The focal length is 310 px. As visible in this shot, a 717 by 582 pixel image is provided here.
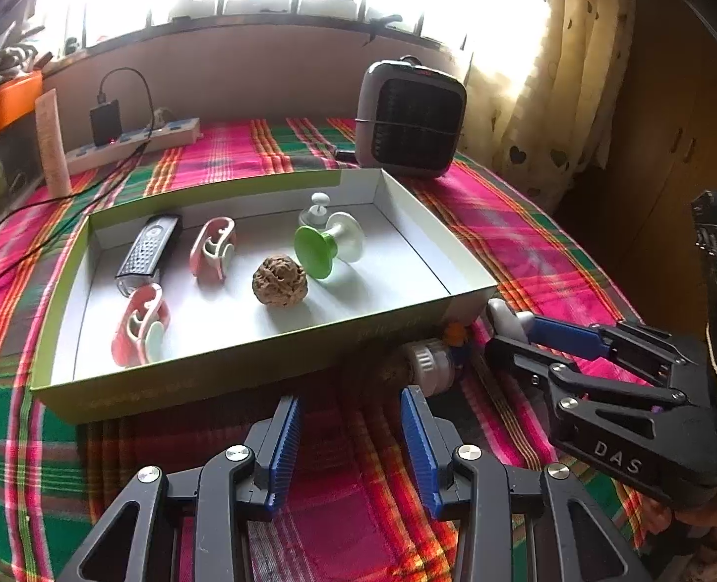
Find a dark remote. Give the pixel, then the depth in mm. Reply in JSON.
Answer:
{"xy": [149, 249], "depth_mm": 150}

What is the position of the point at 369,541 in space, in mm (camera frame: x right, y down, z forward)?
(5, 97, 89)

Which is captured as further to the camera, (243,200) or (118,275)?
(243,200)

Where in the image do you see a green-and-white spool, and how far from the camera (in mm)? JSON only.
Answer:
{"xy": [328, 241], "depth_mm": 167}

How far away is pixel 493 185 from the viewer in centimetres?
39.5

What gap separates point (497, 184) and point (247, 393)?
0.43 metres

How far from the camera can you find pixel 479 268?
0.17 meters

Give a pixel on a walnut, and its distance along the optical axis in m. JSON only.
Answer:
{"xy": [280, 287], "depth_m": 0.147}

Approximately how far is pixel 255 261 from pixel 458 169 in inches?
13.77

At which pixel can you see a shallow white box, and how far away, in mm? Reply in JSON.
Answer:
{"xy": [431, 227], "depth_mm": 202}

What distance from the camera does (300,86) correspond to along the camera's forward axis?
48.7 cm

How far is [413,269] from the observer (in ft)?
0.68

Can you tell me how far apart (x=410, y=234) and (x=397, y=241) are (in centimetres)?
1.1

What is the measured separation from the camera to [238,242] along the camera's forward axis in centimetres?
19.8

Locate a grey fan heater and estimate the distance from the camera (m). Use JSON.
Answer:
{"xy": [409, 118], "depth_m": 0.280}

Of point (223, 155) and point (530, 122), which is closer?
point (223, 155)

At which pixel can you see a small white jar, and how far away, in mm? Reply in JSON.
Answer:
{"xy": [431, 363], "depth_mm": 126}

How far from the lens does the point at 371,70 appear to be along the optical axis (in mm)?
254

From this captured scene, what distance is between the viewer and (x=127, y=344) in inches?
4.51

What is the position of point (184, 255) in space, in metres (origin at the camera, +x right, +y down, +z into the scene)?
(-0.117, -0.026, 0.182)

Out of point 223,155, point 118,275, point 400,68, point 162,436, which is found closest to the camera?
point 162,436

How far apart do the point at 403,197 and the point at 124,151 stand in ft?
1.29

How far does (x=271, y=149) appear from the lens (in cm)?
34.8
